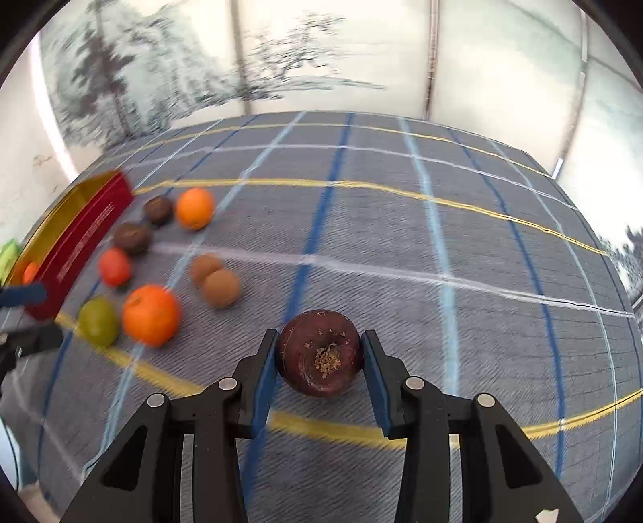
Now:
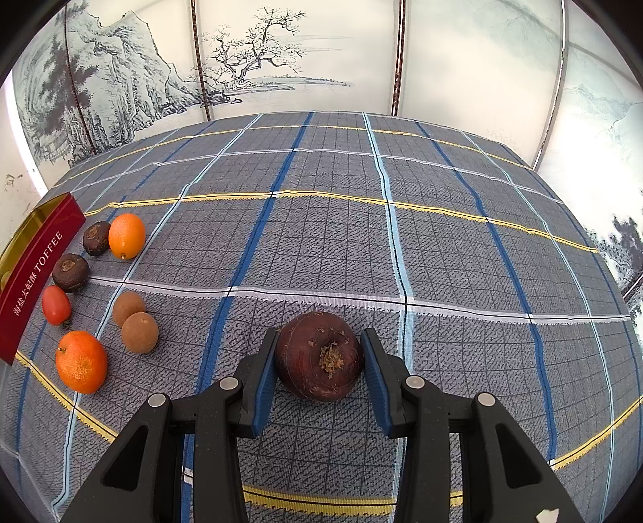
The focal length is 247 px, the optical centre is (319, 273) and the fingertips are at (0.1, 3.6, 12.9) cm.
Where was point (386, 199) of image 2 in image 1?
[426, 195]
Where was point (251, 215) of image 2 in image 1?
[312, 199]
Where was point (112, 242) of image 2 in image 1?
[184, 211]
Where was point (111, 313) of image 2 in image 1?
[182, 273]
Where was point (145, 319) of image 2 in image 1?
[230, 274]
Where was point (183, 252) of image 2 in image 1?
[254, 225]
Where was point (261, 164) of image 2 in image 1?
[314, 157]
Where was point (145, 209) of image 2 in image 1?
[205, 188]
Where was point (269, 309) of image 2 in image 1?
[341, 276]
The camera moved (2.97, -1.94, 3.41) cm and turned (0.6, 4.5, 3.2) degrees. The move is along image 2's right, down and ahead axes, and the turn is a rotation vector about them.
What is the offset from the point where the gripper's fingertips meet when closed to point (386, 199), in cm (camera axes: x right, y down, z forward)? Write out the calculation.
Same point in image 1: (426, 195)
Lens distortion: too large to triangulate
Depth ~ 21.0 cm
Right of the camera ~ 6.0 cm
Down from the camera ~ -6.6 cm
From the fingertips = (right, down, depth) - fingertips = (6.0, -6.6, 21.0) - (0.1, 3.6, 12.9) = (5.9, -10.2, 8.1) cm
Between the fingers? no
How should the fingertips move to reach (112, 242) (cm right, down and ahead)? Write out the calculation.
Same point in image 1: (184, 211)
Lens distortion: too large to triangulate
Depth ~ 14.8 cm
Right of the camera ~ -17.0 cm
Down from the camera ~ -2.5 cm
From the fingertips = (right, down, depth) - fingertips = (-17.0, -2.5, 14.8) - (0.1, 3.6, 12.9) = (-17.1, -6.1, 1.9) cm
Between the fingers? no
